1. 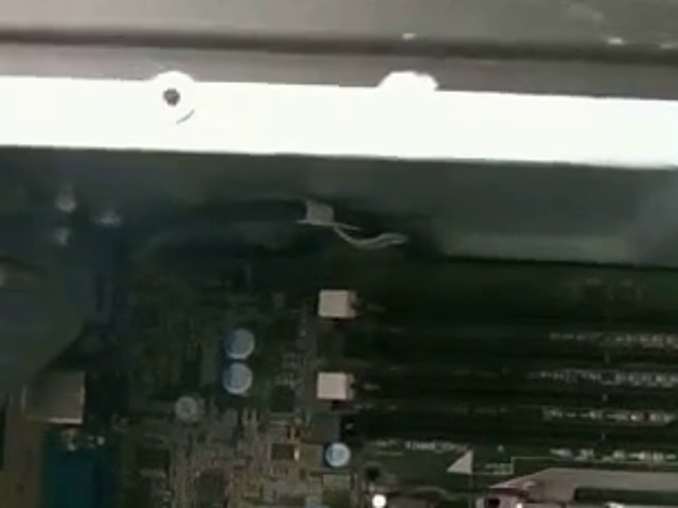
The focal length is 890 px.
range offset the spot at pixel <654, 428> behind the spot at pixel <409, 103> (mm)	130
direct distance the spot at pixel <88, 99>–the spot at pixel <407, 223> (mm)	125
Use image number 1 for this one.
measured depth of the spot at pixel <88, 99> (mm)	92
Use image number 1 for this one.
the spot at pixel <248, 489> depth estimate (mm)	235
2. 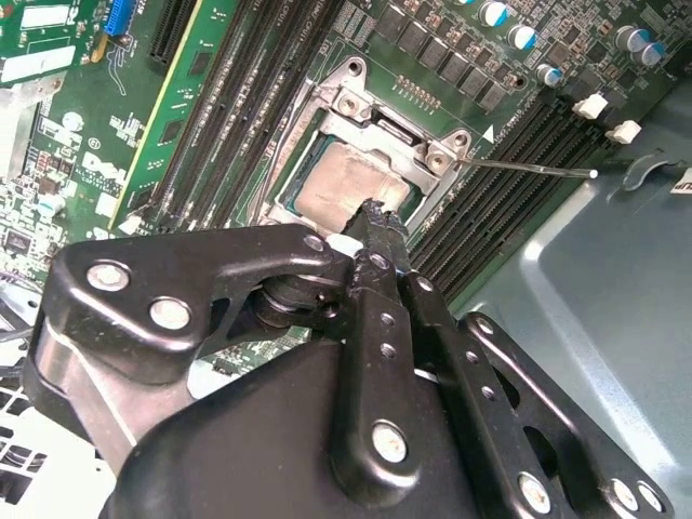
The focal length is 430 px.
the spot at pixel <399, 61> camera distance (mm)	173
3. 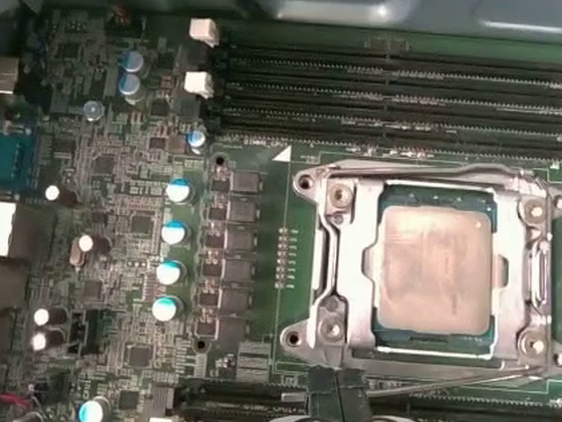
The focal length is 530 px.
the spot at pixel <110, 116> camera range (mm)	200
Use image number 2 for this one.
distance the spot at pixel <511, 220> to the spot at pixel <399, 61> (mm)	94
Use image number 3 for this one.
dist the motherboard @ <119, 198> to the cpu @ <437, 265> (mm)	116
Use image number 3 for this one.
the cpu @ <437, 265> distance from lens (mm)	181
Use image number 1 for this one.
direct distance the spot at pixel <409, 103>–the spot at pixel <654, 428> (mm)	161
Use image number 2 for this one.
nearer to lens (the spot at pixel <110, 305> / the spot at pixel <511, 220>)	spot at pixel <110, 305>
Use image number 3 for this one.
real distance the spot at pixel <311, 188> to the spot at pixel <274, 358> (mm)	61
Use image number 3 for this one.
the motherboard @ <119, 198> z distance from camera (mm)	196
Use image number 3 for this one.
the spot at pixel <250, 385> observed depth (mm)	185
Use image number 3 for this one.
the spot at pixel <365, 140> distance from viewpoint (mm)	195
